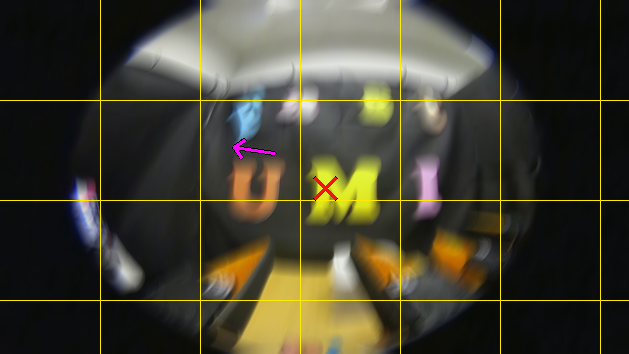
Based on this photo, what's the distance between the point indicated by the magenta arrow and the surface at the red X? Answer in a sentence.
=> Measured point to point, the point indicated by the magenta arrow and the surface at the red X are 583 mm apart.
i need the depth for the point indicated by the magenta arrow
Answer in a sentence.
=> In this image, the depth of the point indicated by the magenta arrow is roughly 818 mm.
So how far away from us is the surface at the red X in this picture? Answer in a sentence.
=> Measured from the camera, the surface at the red X is 730 mm away.
